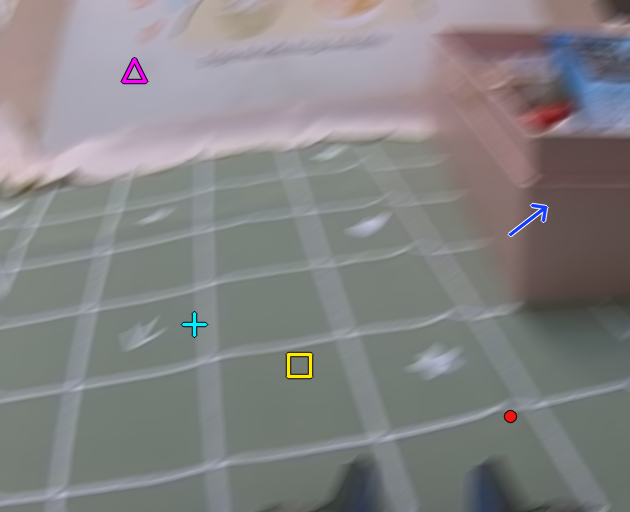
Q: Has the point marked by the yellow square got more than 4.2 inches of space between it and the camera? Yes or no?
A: Yes.
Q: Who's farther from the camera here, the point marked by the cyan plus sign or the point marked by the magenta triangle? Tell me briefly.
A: I think the point marked by the magenta triangle.
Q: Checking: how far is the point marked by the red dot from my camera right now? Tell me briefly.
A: Somewhere near 7.2 inches.
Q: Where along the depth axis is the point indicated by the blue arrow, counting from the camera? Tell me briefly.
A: About 8.3 inches from the camera.
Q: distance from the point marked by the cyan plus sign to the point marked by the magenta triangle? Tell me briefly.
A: Just about 9.4 inches.
